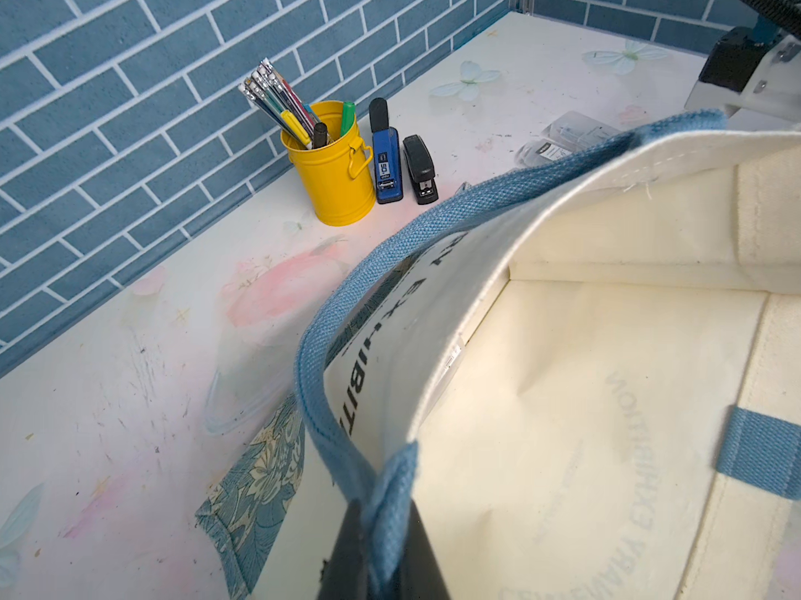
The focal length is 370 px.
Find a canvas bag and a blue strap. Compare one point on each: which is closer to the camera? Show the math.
Canvas bag: at (578, 345), depth ≈ 25.7 cm
Blue strap: at (774, 454), depth ≈ 19.7 cm
Compare the depths: 19.7 < 25.7
Closer to the camera: blue strap
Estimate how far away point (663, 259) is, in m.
0.212
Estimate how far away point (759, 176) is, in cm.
14.9
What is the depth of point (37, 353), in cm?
51.2
